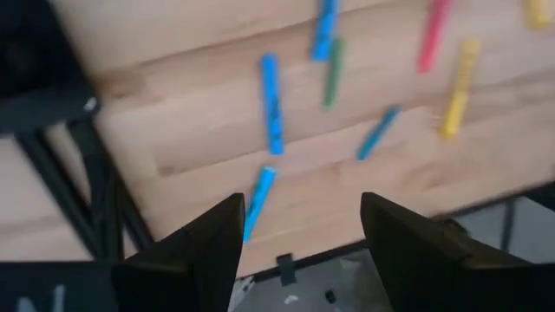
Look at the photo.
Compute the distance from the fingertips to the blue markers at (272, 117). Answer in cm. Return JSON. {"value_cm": 25.0}
